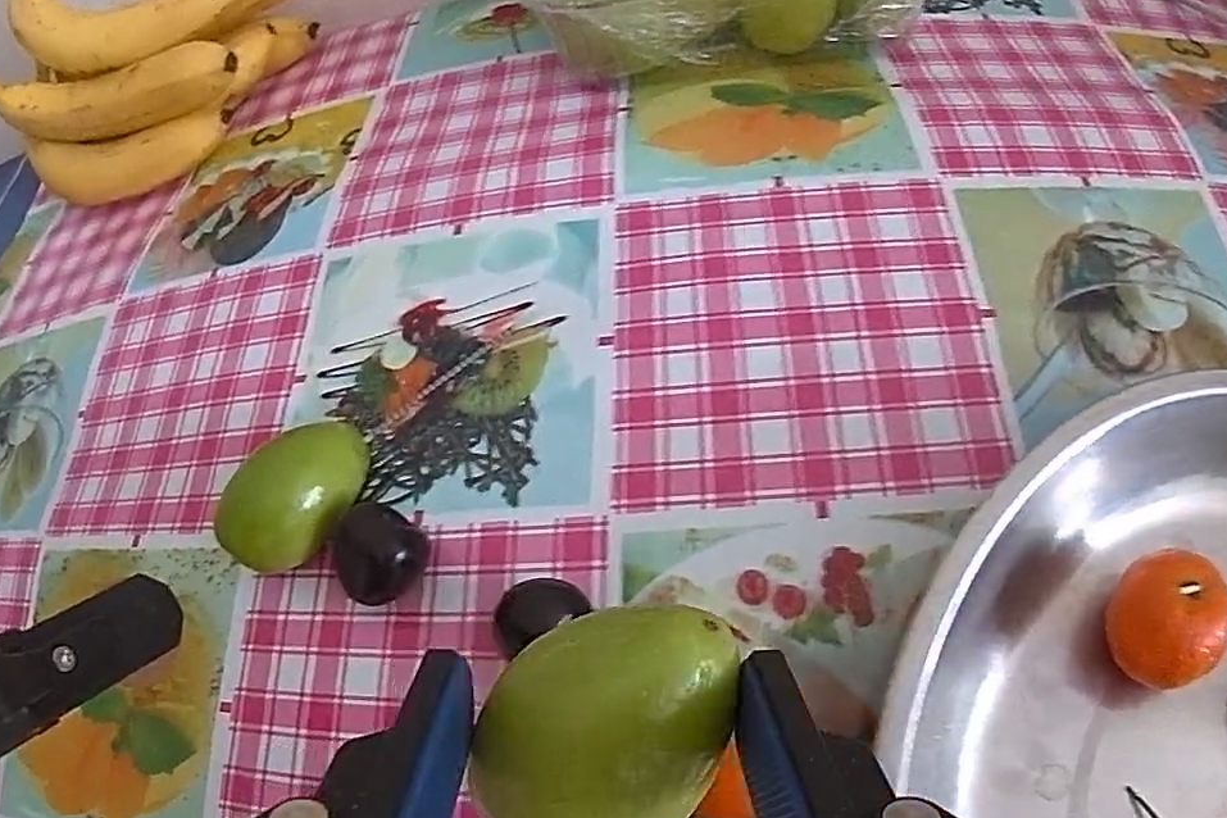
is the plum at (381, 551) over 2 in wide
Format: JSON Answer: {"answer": false}
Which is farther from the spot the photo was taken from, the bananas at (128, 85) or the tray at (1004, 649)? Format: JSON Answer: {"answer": "bananas"}
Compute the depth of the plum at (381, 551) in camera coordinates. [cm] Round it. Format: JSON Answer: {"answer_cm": 22}
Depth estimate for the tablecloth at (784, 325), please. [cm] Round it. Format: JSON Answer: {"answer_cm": 25}
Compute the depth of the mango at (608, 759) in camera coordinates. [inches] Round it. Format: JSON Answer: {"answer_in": 4}
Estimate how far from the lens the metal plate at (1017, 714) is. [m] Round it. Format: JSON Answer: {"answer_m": 0.18}
